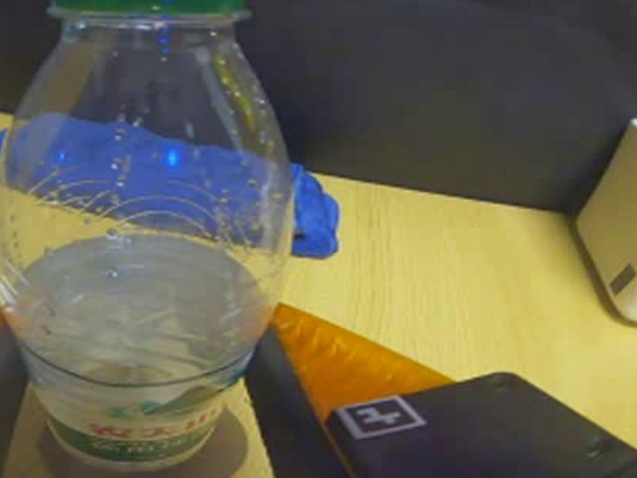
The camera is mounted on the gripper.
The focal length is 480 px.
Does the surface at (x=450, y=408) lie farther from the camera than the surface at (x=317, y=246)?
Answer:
No.
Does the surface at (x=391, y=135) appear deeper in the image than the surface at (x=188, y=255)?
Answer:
Yes.
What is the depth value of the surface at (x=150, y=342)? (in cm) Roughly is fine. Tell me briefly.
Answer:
Depth: 10cm.
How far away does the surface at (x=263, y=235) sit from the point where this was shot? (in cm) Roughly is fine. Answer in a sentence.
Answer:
The surface at (x=263, y=235) sits about 10cm away.
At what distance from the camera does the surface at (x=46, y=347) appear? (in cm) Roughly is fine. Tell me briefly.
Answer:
Roughly 9cm.
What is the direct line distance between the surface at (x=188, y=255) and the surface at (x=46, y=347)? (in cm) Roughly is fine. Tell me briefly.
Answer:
About 4cm apart.
